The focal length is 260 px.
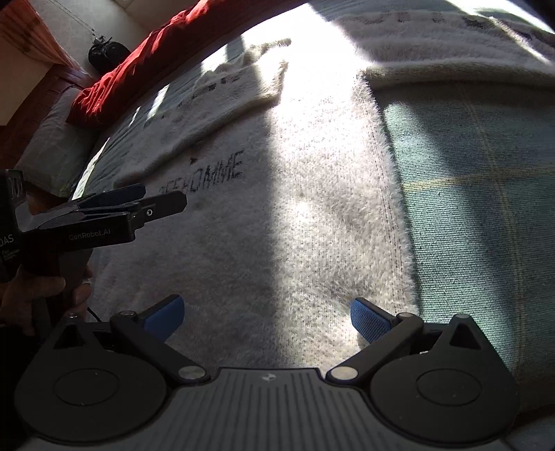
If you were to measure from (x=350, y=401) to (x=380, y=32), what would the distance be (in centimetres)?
34.9

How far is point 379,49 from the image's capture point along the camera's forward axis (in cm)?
20.3

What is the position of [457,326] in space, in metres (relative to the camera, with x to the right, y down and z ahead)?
(0.066, 0.030, 0.069)

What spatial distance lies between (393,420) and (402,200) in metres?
0.15

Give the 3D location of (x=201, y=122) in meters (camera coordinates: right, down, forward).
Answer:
(-0.093, -0.162, 0.326)

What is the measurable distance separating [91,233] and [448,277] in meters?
0.23

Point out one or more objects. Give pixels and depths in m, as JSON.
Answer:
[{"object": "pillow", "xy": [56, 146], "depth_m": 0.865}, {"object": "pale green checked cover", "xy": [479, 194], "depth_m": 0.133}]

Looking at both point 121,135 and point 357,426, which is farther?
point 121,135

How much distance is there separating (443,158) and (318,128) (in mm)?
113

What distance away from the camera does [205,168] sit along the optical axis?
29.6cm

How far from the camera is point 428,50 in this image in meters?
0.17

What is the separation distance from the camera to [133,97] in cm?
81.4

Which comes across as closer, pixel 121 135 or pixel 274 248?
pixel 274 248

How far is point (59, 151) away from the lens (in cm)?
88.2

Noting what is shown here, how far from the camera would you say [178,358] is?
6.4cm

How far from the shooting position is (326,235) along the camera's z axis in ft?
0.60

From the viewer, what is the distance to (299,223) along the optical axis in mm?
198

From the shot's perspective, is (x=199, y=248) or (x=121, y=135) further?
(x=121, y=135)
